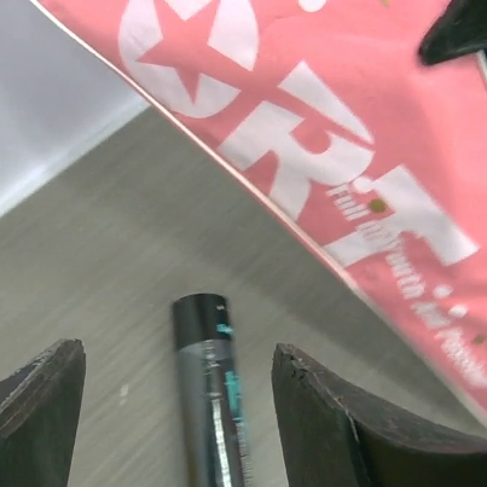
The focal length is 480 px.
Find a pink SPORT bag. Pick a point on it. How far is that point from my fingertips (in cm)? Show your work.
Where the fingertips would meet: pixel (177, 350), depth ~ 14.9 cm
Pink SPORT bag: pixel (387, 157), depth ~ 29.6 cm
Ahead = object depth - fingertip depth = 29.6 - 14.9 = 14.7 cm
Right of the fingertips ~ 12.8 cm
Down from the fingertips ~ -10.3 cm
Distance = sqrt(ahead**2 + right**2 + down**2) = sqrt(14.7**2 + 12.8**2 + (-10.3)**2) = 22.0 cm
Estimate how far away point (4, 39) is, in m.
0.557
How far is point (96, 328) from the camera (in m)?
0.580
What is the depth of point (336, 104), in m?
0.286
